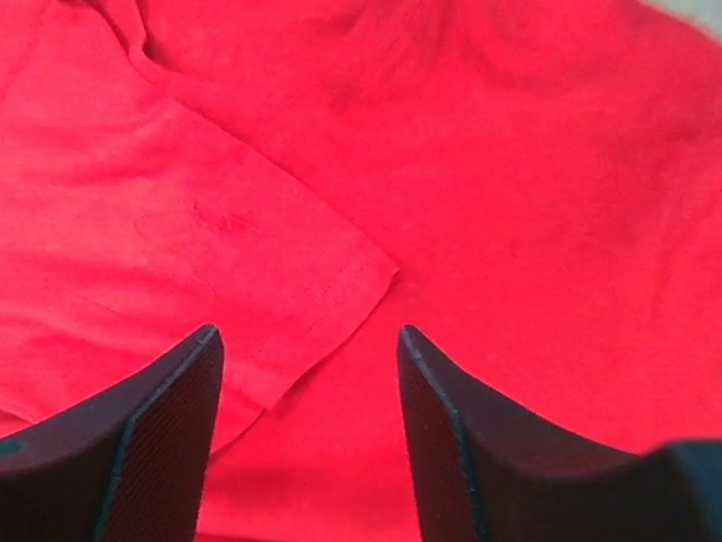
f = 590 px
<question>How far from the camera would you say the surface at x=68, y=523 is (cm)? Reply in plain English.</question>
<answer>The distance between the camera and the surface at x=68, y=523 comes out to 6.2 centimetres.</answer>
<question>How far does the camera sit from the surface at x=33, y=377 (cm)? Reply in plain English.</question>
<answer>The picture puts the surface at x=33, y=377 at a depth of 25.8 centimetres.</answer>
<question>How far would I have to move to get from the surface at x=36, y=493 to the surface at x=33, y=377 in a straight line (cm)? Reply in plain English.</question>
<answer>From the surface at x=36, y=493 to the surface at x=33, y=377 it is 23.5 centimetres.</answer>
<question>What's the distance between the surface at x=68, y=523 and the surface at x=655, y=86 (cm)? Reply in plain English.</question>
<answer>The distance from the surface at x=68, y=523 to the surface at x=655, y=86 is 25.6 centimetres.</answer>
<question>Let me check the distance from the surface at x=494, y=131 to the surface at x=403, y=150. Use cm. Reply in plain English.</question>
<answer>The direct distance between the surface at x=494, y=131 and the surface at x=403, y=150 works out to 3.9 centimetres.</answer>
